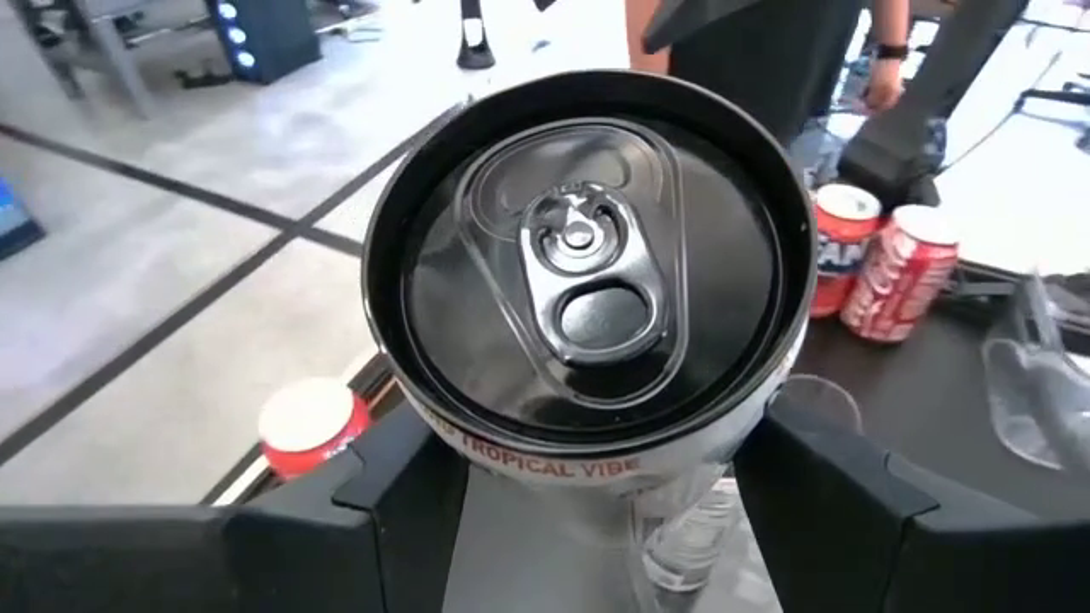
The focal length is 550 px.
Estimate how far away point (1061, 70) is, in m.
2.851
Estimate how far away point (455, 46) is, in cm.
374.6
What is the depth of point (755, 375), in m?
0.068
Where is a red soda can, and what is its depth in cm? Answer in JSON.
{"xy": [845, 206], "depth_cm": 50.4}
